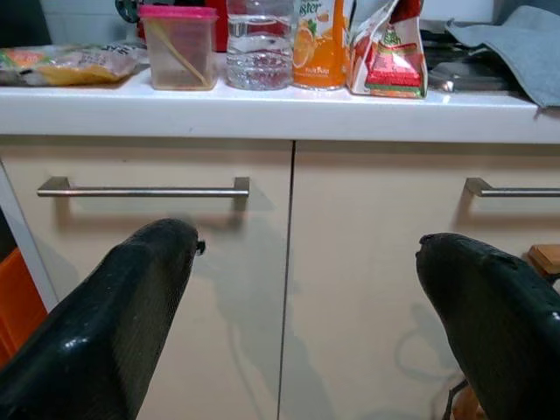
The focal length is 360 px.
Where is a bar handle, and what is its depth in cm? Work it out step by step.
Position in the image: (143, 192)
Endpoints: (38, 188), (248, 188)
Span in pixels = 248 - 38 = 210 px
Real span ≈ 19.7 cm
Distance from the camera = focal length * real span / span in pixels = 360 * 19.7 / 210 = 33.8 cm
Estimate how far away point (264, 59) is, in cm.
32.8
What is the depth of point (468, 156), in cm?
33.9
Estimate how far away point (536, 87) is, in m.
0.30
